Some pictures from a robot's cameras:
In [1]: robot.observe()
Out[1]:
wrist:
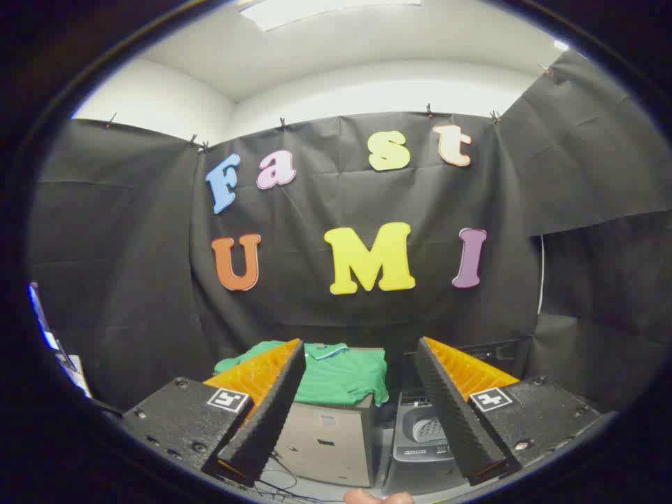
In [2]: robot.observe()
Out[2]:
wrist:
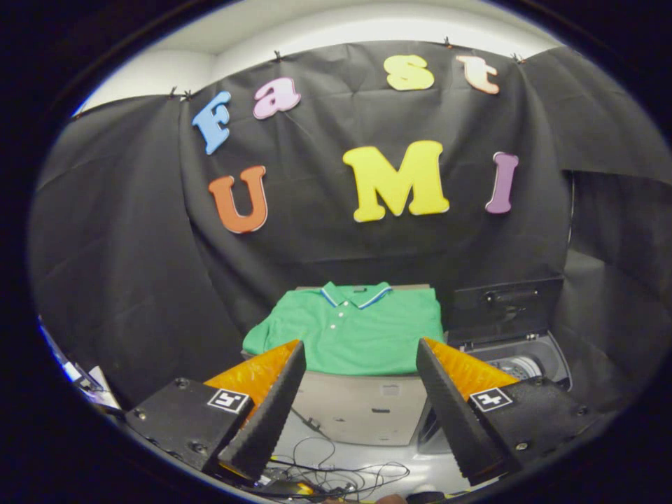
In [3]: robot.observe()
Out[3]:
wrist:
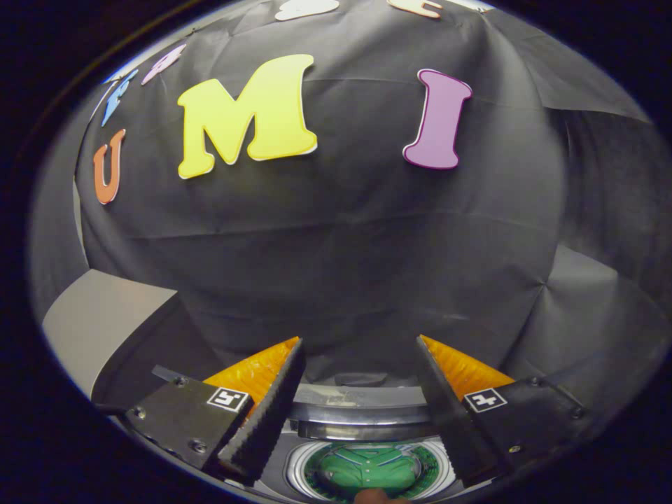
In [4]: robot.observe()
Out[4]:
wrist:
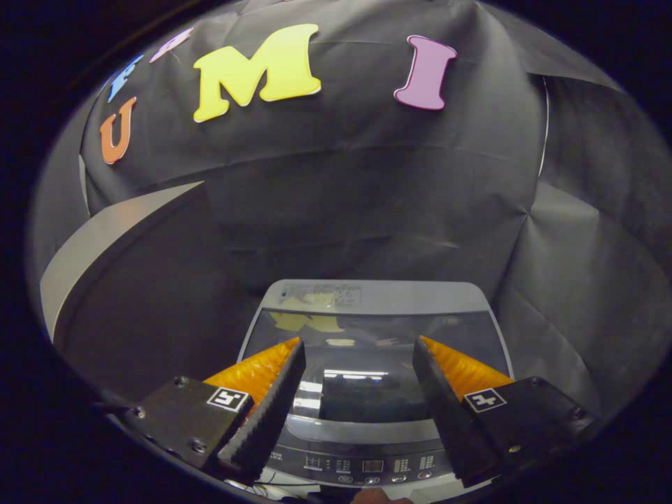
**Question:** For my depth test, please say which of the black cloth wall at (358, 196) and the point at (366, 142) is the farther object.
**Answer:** The black cloth wall at (358, 196)

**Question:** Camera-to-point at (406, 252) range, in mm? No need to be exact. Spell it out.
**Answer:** Seven hundred eighty-nine millimetres

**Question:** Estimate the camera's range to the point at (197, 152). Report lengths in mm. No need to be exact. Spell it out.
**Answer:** Five hundred twenty-four millimetres

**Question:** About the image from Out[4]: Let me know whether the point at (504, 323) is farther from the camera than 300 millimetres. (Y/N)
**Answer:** Y

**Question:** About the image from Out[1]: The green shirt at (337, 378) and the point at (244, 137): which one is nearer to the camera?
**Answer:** The green shirt at (337, 378)

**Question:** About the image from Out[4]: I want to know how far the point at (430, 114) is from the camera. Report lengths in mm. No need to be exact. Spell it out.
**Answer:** Four hundred fifty-four millimetres

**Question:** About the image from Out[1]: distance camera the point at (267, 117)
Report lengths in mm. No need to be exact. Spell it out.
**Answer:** One thousand one hundred ninety-one millimetres

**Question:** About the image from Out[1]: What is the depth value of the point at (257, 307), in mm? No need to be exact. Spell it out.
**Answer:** One thousand seventy-two millimetres

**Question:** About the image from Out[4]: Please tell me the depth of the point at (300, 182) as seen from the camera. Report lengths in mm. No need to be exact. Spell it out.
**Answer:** Six hundred twenty-eight millimetres

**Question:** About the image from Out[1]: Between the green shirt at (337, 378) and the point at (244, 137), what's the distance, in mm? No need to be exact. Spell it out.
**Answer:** One thousand four hundred twenty-one millimetres

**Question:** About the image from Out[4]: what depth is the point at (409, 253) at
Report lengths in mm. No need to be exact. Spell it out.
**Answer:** Seven hundred eighty-seven millimetres

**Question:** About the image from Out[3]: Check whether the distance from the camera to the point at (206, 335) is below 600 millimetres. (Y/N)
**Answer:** N

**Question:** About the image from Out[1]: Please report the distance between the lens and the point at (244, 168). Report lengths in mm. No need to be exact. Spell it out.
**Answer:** One thousand eighty-eight millimetres

